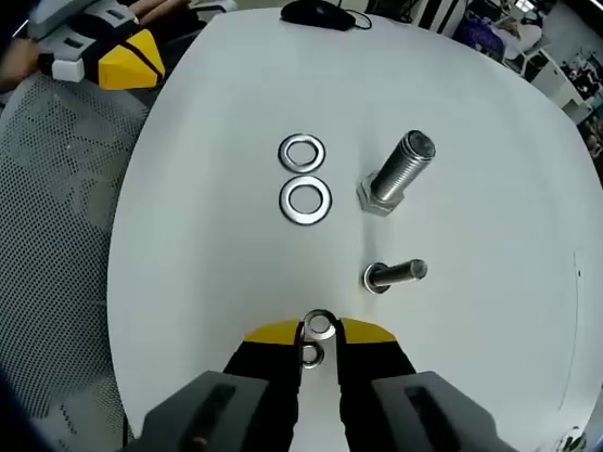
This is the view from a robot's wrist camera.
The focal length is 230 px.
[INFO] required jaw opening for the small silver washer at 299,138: 3.5 cm
